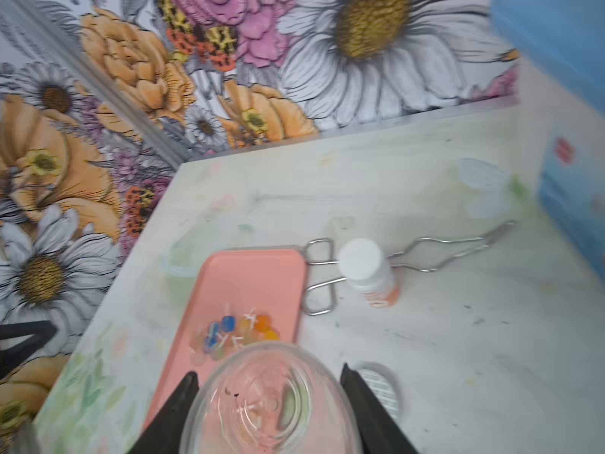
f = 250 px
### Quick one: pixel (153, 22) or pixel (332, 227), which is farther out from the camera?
pixel (153, 22)

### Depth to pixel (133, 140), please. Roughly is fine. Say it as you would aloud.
six hundred seventy-eight millimetres

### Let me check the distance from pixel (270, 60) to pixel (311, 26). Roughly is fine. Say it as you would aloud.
ninety-seven millimetres

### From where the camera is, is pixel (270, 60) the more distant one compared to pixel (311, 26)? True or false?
true

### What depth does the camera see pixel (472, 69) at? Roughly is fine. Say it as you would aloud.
three hundred eighty-eight millimetres

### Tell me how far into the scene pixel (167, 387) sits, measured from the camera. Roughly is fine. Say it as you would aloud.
three hundred eighty-five millimetres

